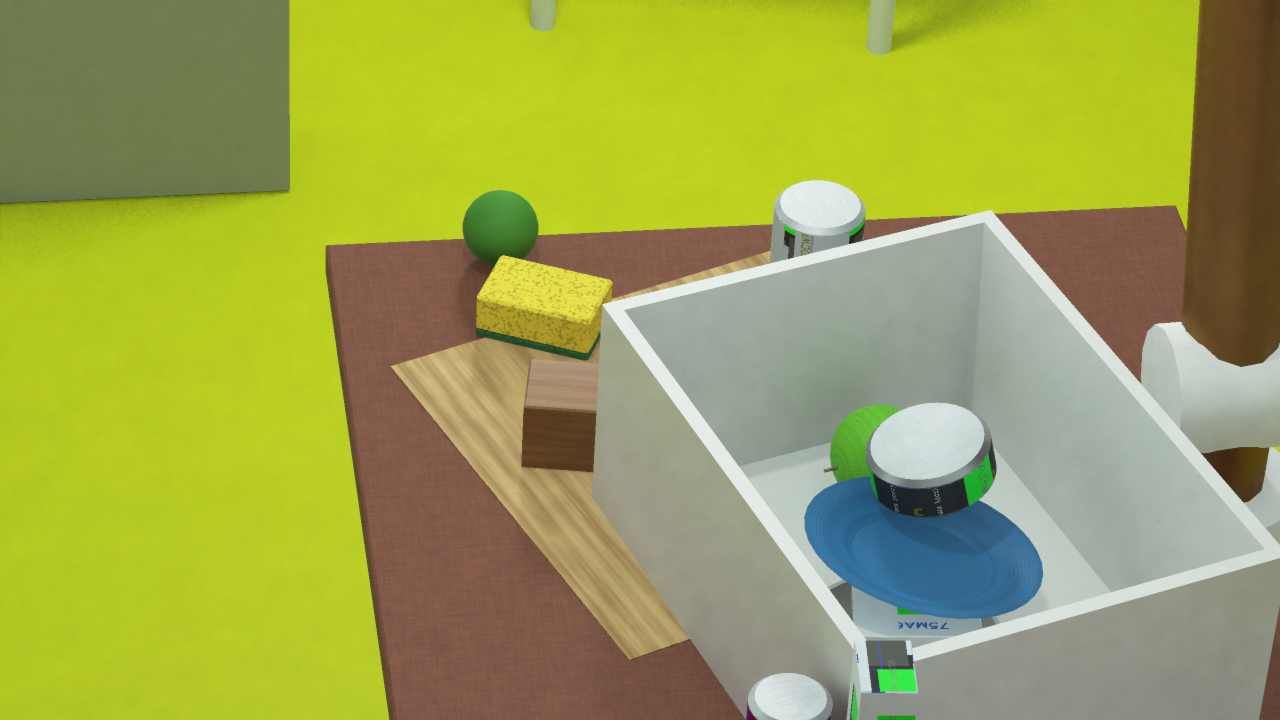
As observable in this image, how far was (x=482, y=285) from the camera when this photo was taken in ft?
10.701

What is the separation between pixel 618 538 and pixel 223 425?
1376 mm

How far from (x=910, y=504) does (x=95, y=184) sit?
189.4 centimetres

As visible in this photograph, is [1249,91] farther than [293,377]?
No

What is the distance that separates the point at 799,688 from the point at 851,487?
25.1 cm

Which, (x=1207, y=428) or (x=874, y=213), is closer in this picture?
(x=1207, y=428)

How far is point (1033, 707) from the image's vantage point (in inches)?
109.20

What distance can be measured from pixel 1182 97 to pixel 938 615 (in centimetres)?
214.6

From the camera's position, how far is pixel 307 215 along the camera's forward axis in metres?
4.637

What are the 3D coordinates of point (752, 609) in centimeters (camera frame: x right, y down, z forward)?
(7.3, 16.2, 284.3)

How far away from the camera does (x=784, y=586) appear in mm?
2784

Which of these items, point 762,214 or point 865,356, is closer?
point 865,356

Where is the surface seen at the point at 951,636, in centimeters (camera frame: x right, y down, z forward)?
(20.2, 18.0, 284.4)

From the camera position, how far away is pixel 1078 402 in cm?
299.3

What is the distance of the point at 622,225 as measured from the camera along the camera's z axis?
4.649m

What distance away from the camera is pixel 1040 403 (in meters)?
3.047

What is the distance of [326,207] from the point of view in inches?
183.07
